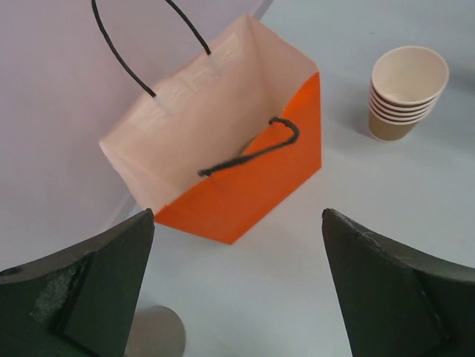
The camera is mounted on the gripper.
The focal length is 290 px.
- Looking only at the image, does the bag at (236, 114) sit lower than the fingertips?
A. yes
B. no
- B. no
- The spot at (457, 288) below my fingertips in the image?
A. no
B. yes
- B. yes
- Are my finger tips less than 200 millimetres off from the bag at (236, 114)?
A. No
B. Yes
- A. No
